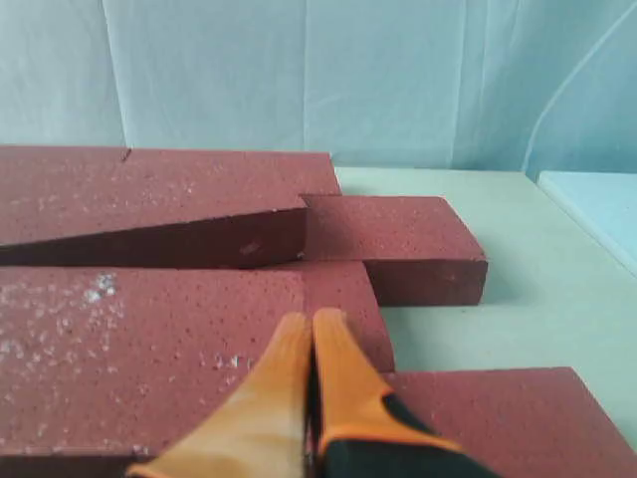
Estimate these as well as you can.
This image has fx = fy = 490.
Q1. 8.3 centimetres wide hole, the brick @ (x=423, y=259) pass or not
True or false?
A1. False

